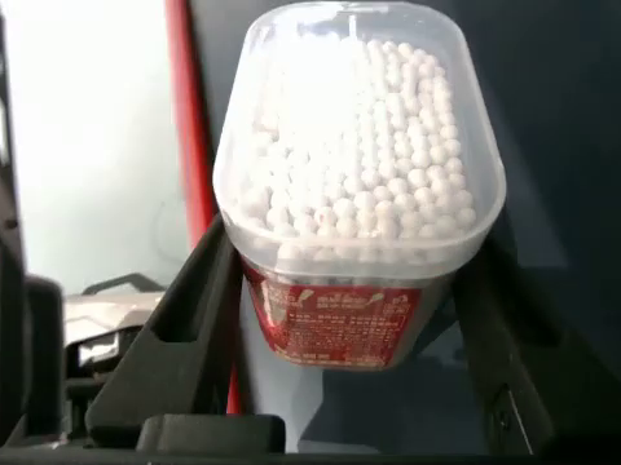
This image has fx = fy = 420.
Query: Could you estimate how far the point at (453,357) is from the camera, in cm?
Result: 15.9 centimetres
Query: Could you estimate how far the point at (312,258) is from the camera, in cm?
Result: 8.8 centimetres
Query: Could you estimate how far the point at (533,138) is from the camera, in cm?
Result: 19.4 centimetres
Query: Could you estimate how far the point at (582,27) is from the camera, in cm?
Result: 20.9 centimetres
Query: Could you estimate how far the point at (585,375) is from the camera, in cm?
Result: 7.5 centimetres
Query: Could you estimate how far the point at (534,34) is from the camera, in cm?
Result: 21.4 centimetres
